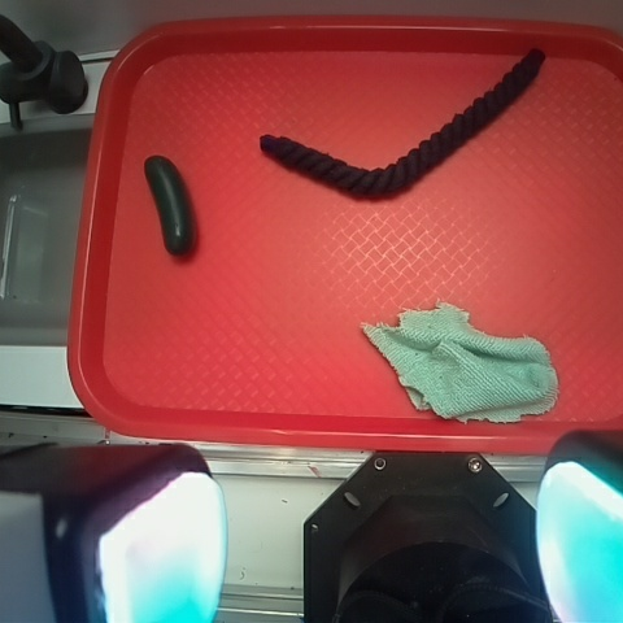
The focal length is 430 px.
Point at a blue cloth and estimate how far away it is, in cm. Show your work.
Position in the image: (461, 365)
Opposite edges: (364, 328), (553, 404)
Apparent size = √((553 − 364)² + (404 − 328)²) = 204 px
Actual size ≈ 12.8 cm
Depth = focal length × actual size ÷ apparent size = 430 × 12.8 ÷ 204 = 27.0 cm
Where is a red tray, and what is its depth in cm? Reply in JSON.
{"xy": [384, 39], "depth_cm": 29.0}
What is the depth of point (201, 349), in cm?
28.1
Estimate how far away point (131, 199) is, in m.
0.292
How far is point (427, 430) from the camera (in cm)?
26.3
